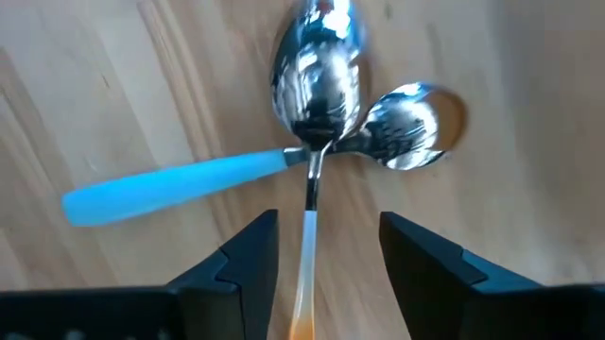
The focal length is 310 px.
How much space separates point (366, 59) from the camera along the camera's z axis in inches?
4.15

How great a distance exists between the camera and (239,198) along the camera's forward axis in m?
0.122

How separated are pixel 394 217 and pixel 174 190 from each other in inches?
3.16

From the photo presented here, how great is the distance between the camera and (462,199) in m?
0.120

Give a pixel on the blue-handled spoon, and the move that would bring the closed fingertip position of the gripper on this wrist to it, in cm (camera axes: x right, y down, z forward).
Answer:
(180, 185), offset (-5.9, -1.3, 0.5)

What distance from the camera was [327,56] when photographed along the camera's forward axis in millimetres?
96

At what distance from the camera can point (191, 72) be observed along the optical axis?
112 mm

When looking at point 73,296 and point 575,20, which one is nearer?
point 73,296

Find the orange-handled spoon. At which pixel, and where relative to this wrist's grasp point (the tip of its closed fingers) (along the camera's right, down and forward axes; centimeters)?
[309, 222], offset (-1.0, 0.1, 0.7)

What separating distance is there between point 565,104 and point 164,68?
5.82 inches

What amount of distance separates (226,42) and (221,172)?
47 millimetres

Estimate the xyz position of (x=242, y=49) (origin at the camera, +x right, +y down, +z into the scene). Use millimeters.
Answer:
(-24, -43, 110)

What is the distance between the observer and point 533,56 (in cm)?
10.9

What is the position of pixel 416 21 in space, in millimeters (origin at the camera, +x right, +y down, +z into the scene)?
(38, -52, 107)

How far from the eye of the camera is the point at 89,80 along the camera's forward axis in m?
0.113

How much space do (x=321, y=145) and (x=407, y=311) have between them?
0.056m

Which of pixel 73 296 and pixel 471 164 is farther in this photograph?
pixel 471 164

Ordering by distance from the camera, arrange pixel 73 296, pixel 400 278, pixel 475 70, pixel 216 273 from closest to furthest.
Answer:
pixel 73 296
pixel 216 273
pixel 400 278
pixel 475 70

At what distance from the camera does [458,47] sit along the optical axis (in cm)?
10.9
